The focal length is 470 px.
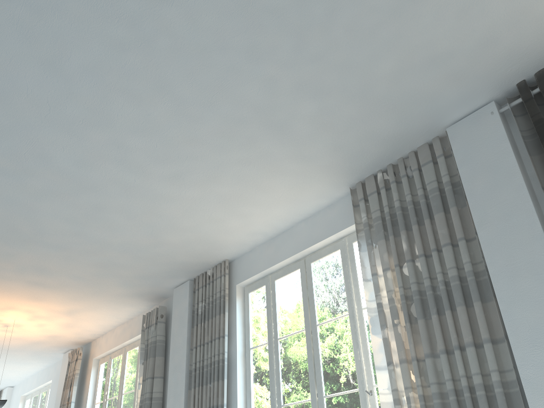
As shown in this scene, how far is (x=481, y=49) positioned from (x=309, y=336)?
2.70 metres

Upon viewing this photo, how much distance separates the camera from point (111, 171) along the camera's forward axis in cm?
378

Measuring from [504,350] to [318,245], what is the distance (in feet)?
6.42

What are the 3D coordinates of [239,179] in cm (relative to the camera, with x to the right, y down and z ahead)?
(-28, -26, 397)

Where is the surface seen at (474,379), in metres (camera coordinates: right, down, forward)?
(1.20, 1.01, 2.81)

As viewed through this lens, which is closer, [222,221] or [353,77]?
[353,77]

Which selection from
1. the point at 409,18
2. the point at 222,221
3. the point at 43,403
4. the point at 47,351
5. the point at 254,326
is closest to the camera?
the point at 409,18

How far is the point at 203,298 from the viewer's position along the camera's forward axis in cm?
548

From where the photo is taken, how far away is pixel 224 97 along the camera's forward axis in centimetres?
312

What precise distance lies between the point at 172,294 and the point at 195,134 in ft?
11.0

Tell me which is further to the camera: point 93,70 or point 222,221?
point 222,221

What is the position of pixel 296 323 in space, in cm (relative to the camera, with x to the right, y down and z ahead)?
(23, 107, 445)

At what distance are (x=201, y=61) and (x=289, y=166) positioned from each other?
1269mm

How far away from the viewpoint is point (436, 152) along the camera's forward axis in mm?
3541

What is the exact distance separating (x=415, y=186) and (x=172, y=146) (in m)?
1.90

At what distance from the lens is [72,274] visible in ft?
18.1

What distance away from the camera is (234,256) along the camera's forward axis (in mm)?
5302

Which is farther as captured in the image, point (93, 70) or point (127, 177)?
point (127, 177)

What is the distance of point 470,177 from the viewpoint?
3210mm

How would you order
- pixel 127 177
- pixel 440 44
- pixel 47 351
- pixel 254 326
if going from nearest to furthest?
pixel 440 44 < pixel 127 177 < pixel 254 326 < pixel 47 351

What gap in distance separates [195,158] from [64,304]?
12.7 ft

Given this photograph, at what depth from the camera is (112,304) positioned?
648 cm

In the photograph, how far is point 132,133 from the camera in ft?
11.1
